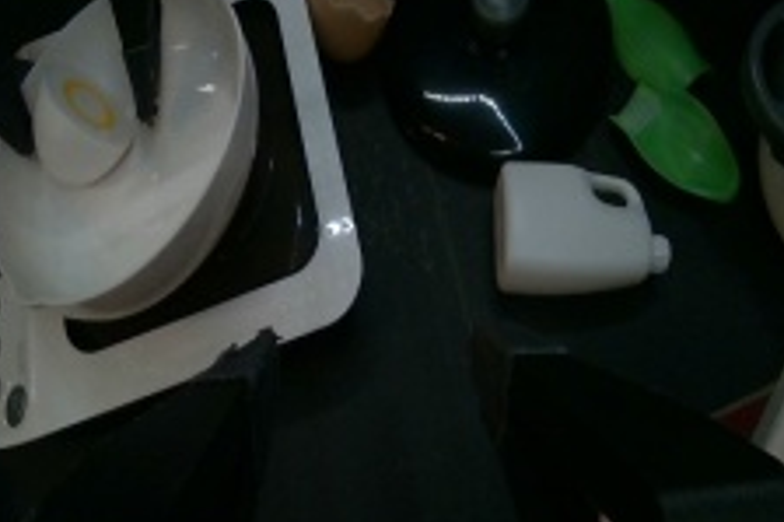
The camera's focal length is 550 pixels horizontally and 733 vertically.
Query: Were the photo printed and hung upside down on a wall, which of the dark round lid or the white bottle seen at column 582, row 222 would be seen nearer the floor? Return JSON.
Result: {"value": "the dark round lid"}
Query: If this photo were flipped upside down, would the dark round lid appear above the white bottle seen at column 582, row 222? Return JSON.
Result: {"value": "no"}
